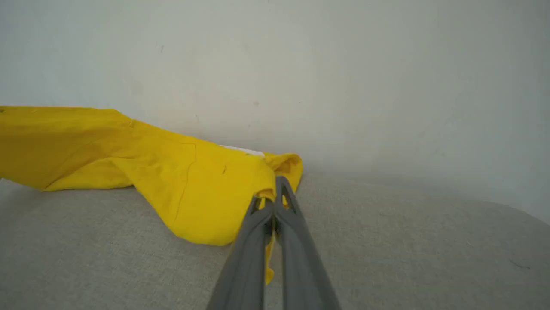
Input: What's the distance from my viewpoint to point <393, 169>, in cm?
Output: 36.2 cm
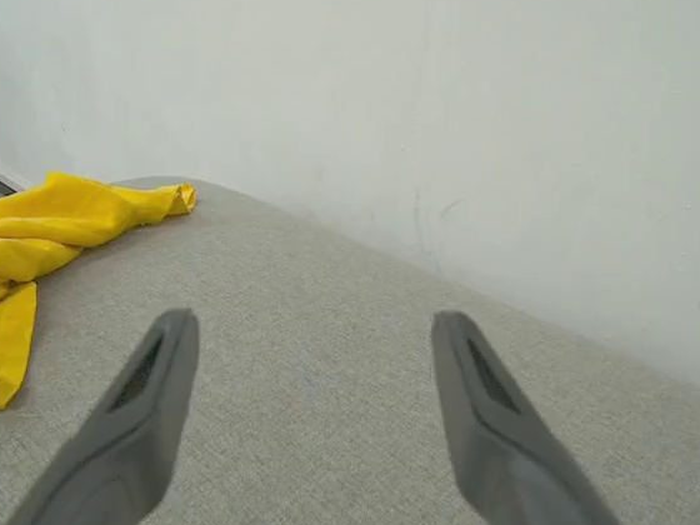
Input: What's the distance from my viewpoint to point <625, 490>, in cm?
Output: 27.4 cm
